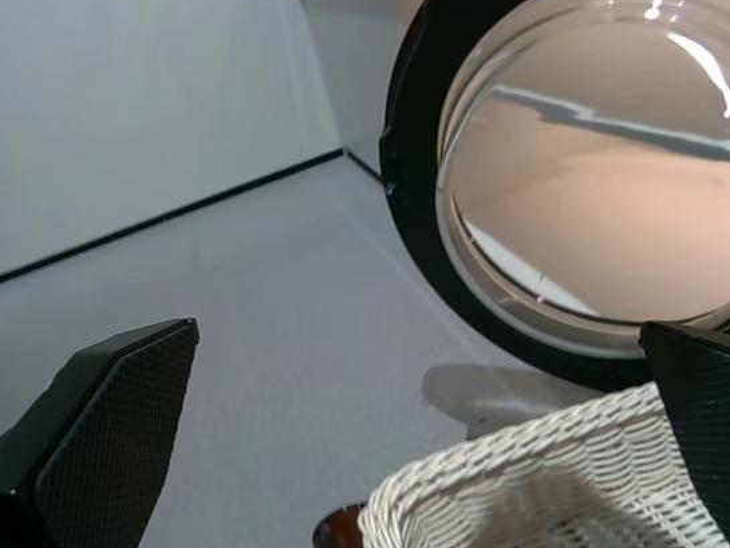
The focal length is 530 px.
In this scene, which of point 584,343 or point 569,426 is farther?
point 584,343

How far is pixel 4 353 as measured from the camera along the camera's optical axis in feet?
4.361

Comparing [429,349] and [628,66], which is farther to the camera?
[429,349]

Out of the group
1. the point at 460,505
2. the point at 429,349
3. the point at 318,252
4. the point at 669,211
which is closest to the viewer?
the point at 460,505

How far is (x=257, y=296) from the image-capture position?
1251 millimetres

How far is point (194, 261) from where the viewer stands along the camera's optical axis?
4.878 ft

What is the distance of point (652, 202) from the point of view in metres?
0.374

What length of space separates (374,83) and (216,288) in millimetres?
657

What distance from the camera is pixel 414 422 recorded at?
2.708 feet

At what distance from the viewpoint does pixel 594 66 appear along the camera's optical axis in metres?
0.362

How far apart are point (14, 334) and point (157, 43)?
90.9 cm

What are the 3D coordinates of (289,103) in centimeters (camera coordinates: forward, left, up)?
(174.2, 24.7, 56.1)

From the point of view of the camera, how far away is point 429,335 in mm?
990

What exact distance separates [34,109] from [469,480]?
170.0 cm

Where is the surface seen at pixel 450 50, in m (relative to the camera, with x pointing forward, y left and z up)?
(0.412, -0.067, 0.174)

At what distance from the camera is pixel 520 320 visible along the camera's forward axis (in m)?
0.453

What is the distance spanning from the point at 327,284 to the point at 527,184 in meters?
0.831

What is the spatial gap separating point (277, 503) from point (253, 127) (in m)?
1.306

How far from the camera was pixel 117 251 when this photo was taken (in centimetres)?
170.2

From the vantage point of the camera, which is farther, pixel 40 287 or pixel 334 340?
pixel 40 287

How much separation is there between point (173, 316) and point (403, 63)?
3.298 feet

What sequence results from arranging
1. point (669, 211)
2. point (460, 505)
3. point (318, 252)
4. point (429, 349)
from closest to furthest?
point (460, 505)
point (669, 211)
point (429, 349)
point (318, 252)

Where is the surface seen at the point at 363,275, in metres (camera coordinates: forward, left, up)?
(1.219, 0.003, -0.004)
